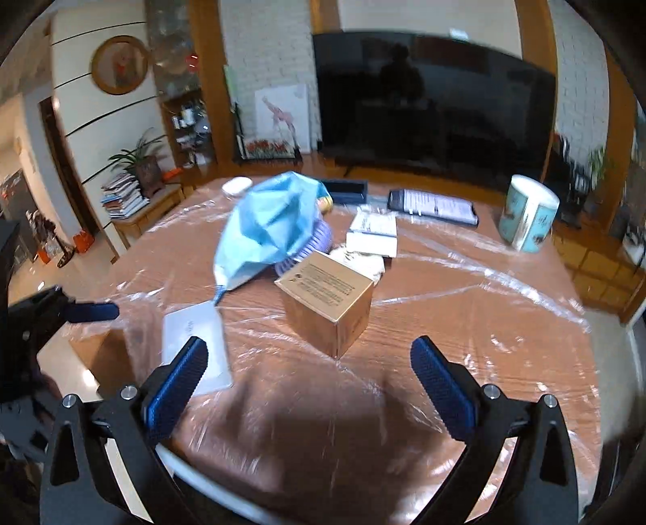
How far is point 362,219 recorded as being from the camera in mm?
292

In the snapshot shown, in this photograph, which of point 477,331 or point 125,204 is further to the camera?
point 125,204

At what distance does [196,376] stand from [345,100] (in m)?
1.280

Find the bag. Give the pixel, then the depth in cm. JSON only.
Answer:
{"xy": [268, 225], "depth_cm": 19.0}

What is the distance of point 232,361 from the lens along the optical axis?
0.653ft

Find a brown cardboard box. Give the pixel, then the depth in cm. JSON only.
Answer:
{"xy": [329, 304], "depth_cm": 16.4}

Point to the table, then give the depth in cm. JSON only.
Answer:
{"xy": [464, 303], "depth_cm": 21.5}

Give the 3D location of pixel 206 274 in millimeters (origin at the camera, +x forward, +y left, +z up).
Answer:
(284, 126, -3)

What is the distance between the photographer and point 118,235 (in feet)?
4.594

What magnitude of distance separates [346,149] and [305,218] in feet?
3.777

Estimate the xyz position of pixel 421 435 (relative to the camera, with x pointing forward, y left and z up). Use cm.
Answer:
(13.7, -8.0, -11.7)

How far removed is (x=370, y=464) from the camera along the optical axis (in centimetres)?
12.8

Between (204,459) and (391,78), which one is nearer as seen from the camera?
(204,459)

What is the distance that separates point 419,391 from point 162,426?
17.3 cm

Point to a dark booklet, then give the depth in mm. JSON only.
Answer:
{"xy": [434, 206], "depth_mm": 338}

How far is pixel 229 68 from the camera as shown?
129.7 centimetres

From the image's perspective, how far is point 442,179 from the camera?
44.22 inches

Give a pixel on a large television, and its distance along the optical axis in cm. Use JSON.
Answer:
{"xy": [436, 105], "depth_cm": 85.7}

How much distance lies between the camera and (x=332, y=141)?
117.5cm

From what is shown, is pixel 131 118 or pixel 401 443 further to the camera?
pixel 131 118

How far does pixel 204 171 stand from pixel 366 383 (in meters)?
1.867

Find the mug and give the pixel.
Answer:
(529, 213)

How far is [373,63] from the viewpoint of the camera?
817mm
